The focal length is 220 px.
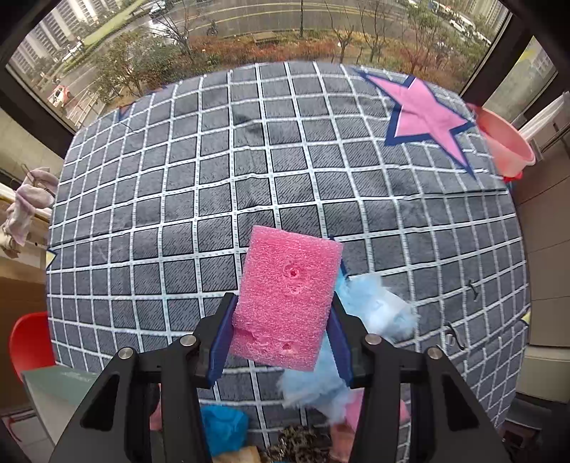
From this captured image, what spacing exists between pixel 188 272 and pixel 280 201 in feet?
0.452

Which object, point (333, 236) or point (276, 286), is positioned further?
point (333, 236)

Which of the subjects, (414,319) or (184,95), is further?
(184,95)

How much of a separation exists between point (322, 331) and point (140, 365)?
8.4 centimetres

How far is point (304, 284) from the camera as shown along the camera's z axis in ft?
0.341

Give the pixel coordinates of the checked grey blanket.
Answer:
(213,199)

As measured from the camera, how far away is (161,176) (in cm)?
27.5

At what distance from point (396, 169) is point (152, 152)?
36.9cm

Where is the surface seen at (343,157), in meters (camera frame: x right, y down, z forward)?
(0.086, -0.115, 0.270)

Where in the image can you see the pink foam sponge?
[286, 300]

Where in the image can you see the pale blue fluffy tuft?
[371,310]

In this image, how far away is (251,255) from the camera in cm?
10.7

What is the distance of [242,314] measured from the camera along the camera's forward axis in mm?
104

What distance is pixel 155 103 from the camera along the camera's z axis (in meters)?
0.301

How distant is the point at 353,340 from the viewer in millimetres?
79

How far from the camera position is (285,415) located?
0.641 feet

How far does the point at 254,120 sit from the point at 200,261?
0.213m

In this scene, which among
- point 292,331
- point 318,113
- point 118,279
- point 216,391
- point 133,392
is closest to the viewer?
point 133,392

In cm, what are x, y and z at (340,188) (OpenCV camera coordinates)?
(7.6, -6.8, 26.0)

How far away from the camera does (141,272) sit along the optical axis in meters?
0.242
